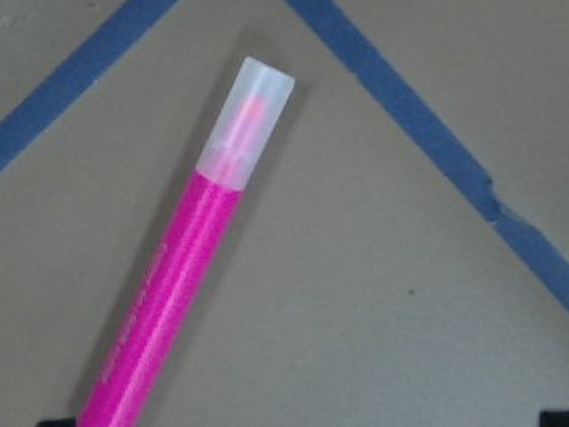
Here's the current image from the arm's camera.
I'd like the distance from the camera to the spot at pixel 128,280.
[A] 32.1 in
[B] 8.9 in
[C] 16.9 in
B

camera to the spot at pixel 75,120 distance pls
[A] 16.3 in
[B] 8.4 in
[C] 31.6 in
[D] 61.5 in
B

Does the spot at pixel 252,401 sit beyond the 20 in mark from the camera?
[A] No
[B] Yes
A

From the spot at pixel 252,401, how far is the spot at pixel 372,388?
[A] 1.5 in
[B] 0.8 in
A

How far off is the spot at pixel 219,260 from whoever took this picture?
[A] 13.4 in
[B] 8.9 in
B

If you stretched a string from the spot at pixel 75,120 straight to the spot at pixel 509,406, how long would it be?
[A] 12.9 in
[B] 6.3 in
B

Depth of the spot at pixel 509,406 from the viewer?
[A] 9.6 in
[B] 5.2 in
A

